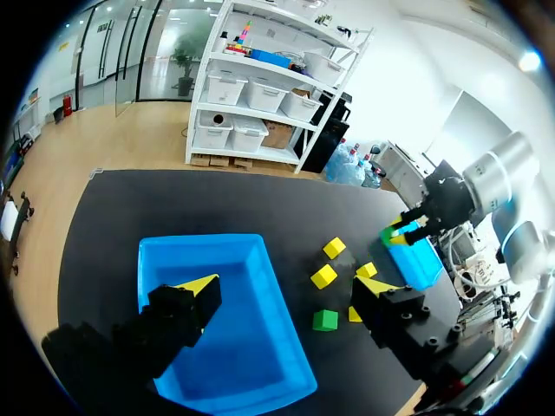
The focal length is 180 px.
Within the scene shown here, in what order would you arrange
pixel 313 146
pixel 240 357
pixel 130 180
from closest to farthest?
pixel 240 357
pixel 130 180
pixel 313 146

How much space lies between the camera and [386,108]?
6.797 ft

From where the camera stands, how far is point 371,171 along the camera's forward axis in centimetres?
192.5

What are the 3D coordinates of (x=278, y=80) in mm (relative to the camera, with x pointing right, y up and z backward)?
(-68, 1283, -1444)

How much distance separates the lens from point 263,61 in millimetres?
942

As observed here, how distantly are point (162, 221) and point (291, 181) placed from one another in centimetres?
34.2

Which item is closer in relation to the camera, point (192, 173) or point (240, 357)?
point (240, 357)

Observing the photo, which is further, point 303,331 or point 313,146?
point 313,146

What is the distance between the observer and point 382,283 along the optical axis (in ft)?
0.292

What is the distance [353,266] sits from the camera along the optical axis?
14.93 inches

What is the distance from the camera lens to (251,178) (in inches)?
17.30

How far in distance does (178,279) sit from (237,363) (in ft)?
0.488

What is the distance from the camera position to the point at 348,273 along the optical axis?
14.17 inches

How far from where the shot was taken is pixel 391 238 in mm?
339

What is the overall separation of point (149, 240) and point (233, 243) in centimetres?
11.6

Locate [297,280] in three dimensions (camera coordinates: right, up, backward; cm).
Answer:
(2.0, -12.2, -30.7)

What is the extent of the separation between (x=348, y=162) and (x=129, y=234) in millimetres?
1940

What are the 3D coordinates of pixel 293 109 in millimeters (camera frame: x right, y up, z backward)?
(65, 861, -1370)

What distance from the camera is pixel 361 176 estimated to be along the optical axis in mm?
1712

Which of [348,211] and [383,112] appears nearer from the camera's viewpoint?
[348,211]

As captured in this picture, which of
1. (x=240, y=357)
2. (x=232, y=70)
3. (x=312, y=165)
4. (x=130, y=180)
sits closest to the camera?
(x=240, y=357)

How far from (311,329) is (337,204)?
1.180 feet

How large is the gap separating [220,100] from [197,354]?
1.437 meters
